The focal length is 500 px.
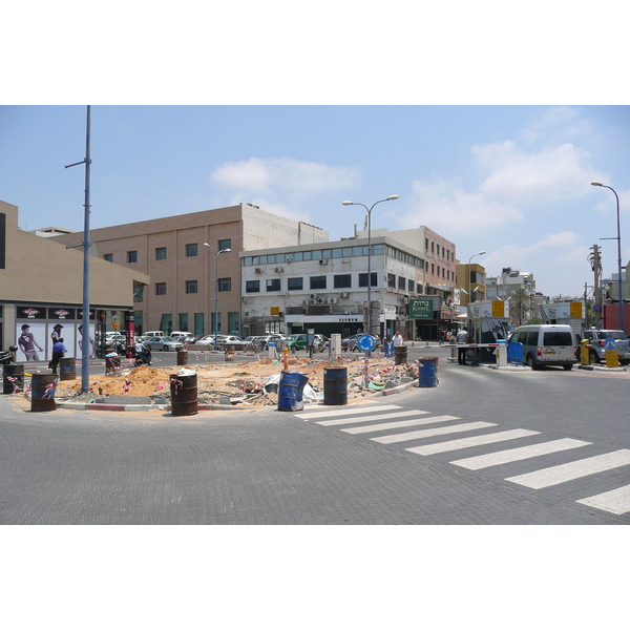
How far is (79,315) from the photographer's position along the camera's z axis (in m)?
31.2

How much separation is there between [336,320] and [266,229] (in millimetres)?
17232

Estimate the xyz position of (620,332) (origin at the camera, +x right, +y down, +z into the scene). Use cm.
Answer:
(1685, 96, 2769)

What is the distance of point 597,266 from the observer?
41688 mm

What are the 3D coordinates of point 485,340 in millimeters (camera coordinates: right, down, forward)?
(9461, 1426, 27797)

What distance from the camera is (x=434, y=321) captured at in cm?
6638

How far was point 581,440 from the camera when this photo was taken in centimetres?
855

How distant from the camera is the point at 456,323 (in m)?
72.1

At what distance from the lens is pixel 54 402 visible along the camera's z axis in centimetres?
1290

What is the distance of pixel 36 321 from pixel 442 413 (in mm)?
25712

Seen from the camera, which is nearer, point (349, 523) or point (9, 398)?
point (349, 523)

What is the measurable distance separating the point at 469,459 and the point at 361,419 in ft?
12.3

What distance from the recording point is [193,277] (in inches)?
2564

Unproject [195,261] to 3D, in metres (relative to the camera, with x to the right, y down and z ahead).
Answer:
(-15.42, -6.86, 64.88)

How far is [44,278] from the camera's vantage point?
95.5 ft

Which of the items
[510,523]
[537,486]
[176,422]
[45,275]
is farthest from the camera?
[45,275]

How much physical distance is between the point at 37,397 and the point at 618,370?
75.0 ft

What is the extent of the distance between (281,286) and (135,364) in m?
33.6

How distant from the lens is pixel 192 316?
213 feet

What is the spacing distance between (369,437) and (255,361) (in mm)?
22636

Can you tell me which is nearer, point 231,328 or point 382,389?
point 382,389

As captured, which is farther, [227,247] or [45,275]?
[227,247]

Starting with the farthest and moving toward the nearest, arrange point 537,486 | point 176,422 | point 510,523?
point 176,422
point 537,486
point 510,523
